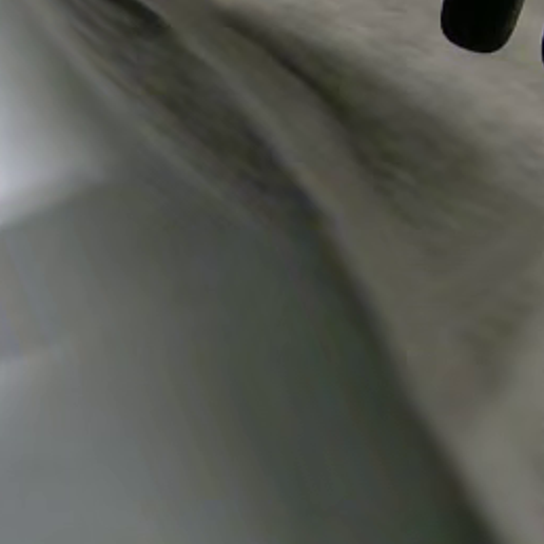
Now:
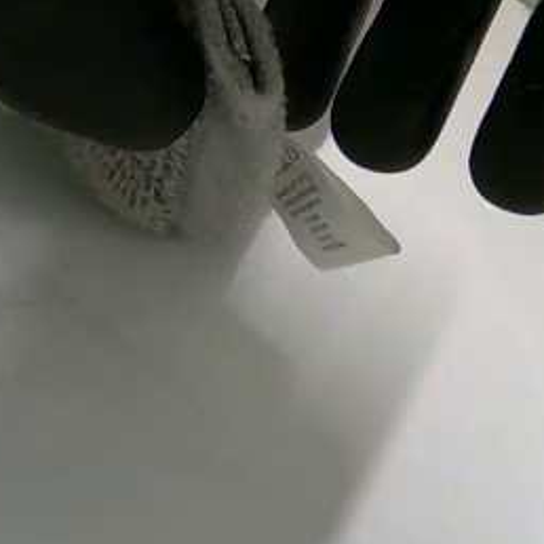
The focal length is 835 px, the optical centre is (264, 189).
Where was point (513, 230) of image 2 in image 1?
out of view
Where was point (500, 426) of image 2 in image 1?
out of view
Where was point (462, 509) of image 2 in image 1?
out of view
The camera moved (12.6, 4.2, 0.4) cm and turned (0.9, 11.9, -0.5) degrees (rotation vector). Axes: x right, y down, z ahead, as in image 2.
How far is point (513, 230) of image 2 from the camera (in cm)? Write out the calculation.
Match in image 1: out of view, so can't triangulate
Estimated depth: about 31.4 cm
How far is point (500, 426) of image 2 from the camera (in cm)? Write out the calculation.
Match in image 1: out of view, so can't triangulate
Estimated depth: about 22.6 cm
